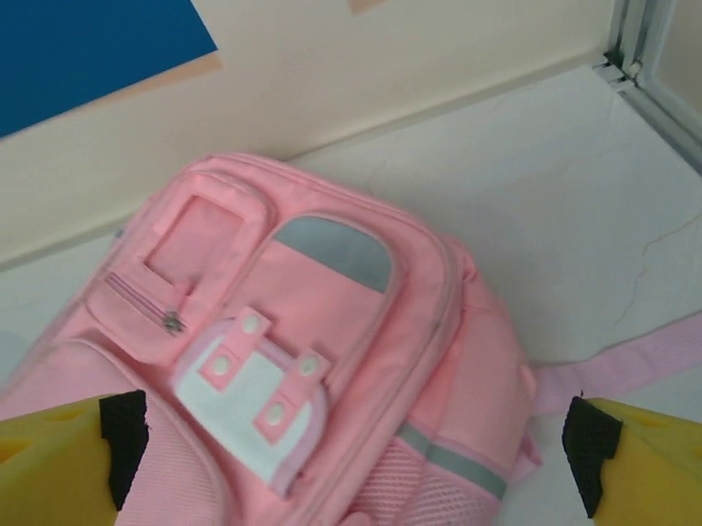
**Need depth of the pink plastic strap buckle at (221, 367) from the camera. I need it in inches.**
10.9 inches

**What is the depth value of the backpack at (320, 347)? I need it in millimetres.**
261 millimetres

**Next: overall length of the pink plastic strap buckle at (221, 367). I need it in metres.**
0.054 metres

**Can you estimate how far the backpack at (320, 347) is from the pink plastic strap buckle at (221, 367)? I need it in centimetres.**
6.9 centimetres

